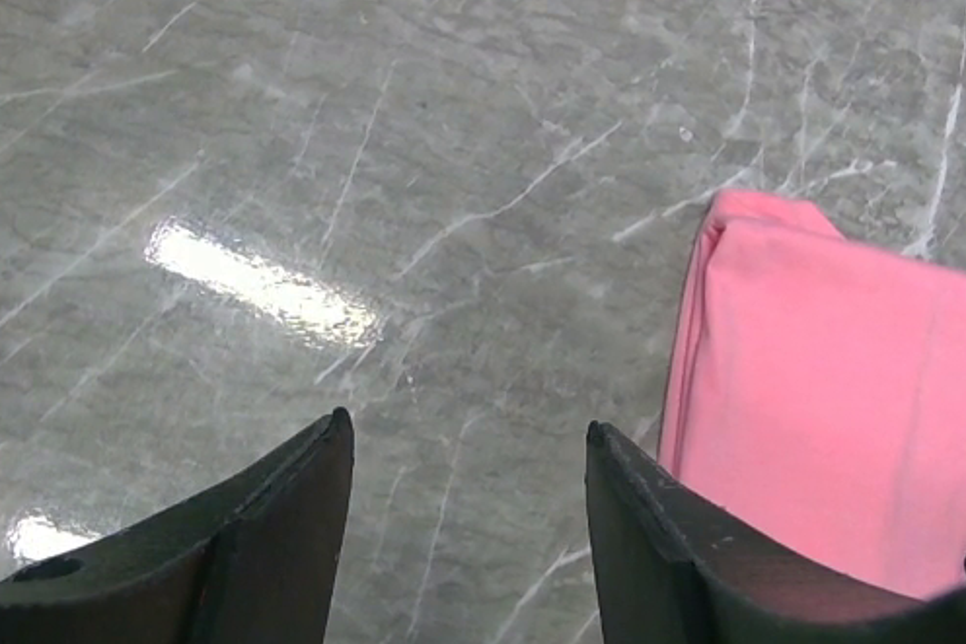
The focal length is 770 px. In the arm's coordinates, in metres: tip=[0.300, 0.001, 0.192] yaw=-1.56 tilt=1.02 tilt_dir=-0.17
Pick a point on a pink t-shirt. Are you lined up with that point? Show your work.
Pink t-shirt: at (861, 417)
Going straight down, the gripper lands at: (369, 435)
Error right in the image ~ 0.239 m
Error up in the image ~ 0.010 m
Image right, in the arm's axes = (cos(yaw), sin(yaw)) = (cos(-1.56), sin(-1.56)) = (0.011, -1.000)
Image up, in the arm's axes = (-sin(yaw), cos(yaw)) = (1.000, 0.011)
Move = error right * image right + error up * image up = 0.239 * (0.011, -1.000) + 0.010 * (1.000, 0.011) = (0.013, -0.239) m
New position = tip + move = (0.300, 0.001) + (0.013, -0.239) = (0.313, -0.238) m
Length of the move = sqrt(0.013**2 + (-0.239)**2) = 0.239 m
Lined up (within 0.02 m)? 0.239 >= 0.02, so no
